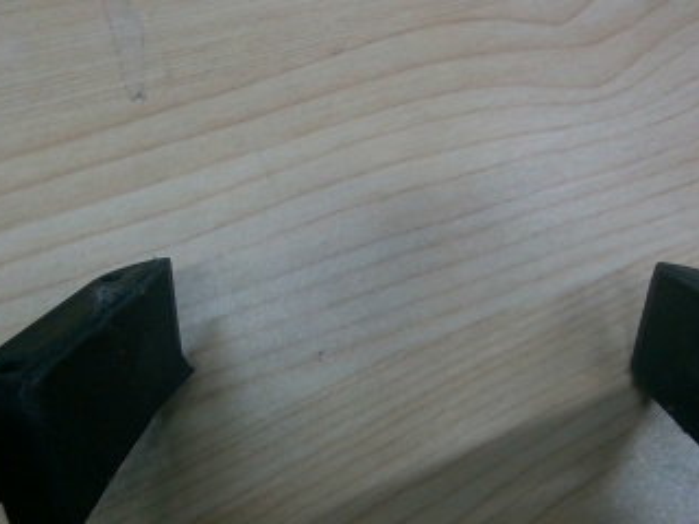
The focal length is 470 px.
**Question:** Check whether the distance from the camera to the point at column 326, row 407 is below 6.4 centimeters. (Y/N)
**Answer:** N

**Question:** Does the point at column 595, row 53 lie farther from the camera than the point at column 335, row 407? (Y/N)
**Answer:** Y

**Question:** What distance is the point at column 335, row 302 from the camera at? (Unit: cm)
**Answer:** 10.2 centimeters

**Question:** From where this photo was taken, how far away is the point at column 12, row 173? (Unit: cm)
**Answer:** 11.7 centimeters

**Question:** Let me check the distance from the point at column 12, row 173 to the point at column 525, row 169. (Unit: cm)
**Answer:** 12.6 centimeters

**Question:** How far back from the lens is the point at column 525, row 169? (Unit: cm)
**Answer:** 11.4 centimeters

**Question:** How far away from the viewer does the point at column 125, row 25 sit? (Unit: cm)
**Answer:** 13.8 centimeters

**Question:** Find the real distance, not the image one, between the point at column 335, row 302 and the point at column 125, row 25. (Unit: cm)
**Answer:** 10.6 centimeters

